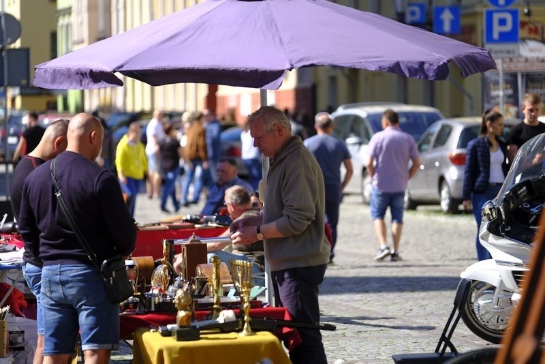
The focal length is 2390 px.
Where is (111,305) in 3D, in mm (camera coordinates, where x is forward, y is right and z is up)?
(11797, -797, -611)

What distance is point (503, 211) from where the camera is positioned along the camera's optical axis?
50.8 ft

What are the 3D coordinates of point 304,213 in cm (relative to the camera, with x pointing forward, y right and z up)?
(1287, 17, -17)

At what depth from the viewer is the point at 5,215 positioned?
1805cm

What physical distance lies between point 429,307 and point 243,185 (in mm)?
4135

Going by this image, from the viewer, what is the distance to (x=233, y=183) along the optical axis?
25.0 m

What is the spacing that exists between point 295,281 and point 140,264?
1.75 m

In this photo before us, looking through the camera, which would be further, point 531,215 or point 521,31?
point 521,31

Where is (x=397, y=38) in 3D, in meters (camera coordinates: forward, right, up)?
(13.96, 0.73, 0.84)

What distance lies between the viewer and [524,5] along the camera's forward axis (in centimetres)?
6737

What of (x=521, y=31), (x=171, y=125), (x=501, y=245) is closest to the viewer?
(x=501, y=245)

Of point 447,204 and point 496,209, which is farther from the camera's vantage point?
point 447,204

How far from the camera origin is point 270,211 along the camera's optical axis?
43.6ft

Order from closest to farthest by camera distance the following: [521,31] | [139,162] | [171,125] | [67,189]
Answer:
[67,189], [139,162], [171,125], [521,31]

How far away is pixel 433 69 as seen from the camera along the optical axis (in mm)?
13266

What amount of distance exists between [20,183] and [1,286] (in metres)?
2.10

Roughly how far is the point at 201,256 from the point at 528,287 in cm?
782

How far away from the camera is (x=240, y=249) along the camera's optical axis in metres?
18.9

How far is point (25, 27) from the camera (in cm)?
4278

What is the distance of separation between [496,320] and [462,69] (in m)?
3.53

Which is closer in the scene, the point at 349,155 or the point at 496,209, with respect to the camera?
the point at 496,209

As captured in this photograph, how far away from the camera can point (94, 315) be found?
1166cm

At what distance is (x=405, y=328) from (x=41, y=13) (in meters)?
47.0
